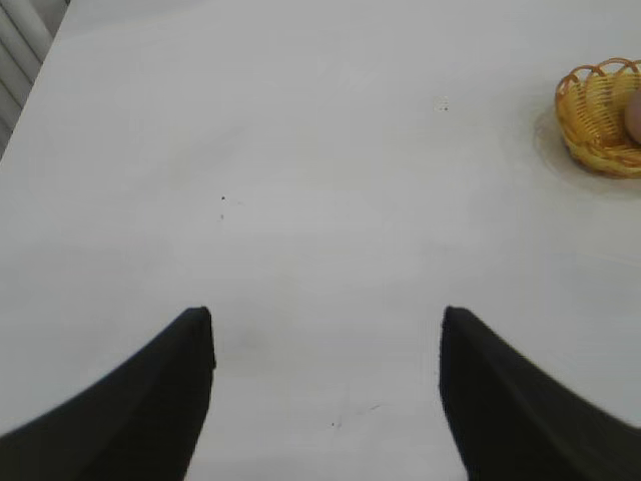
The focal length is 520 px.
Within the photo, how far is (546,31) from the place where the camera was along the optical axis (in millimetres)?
545

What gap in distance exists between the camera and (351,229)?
400 mm

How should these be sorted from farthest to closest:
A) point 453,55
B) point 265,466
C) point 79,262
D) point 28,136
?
point 453,55, point 28,136, point 79,262, point 265,466

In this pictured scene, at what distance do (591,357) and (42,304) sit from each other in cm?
37.2

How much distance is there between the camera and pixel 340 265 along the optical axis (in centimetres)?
38.2

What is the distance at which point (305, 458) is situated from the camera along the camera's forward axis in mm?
306

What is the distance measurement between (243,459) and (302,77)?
345 millimetres

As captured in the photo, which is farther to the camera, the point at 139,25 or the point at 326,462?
the point at 139,25

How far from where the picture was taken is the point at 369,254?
38.7 centimetres

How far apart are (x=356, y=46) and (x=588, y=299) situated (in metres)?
0.327

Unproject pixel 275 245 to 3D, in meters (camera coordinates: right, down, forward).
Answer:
(-0.039, 0.014, 0.392)

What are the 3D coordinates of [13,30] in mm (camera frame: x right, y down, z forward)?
(-350, -219, 583)

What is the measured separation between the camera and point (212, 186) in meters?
0.425

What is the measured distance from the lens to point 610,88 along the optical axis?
426mm

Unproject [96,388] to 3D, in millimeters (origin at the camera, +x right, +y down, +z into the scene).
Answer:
(-37, 26, 85)

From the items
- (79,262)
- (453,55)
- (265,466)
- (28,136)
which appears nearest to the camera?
(265,466)

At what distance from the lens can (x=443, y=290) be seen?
369 mm

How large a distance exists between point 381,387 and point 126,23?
1.514 ft

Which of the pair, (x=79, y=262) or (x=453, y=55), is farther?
(x=453, y=55)

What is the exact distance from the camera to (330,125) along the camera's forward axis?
465 millimetres

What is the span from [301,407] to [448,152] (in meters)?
0.246

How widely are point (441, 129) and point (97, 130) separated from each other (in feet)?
1.002

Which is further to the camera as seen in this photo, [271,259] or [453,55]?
[453,55]
